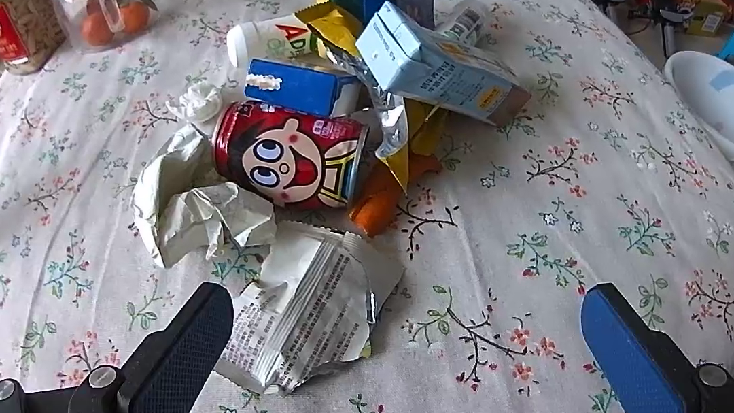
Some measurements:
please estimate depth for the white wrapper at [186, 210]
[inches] 6.9 in.
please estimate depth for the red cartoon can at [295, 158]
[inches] 8.0 in.
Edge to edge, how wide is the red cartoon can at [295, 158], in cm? 5.0 cm.
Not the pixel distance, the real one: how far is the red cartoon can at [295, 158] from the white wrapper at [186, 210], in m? 0.061 m.
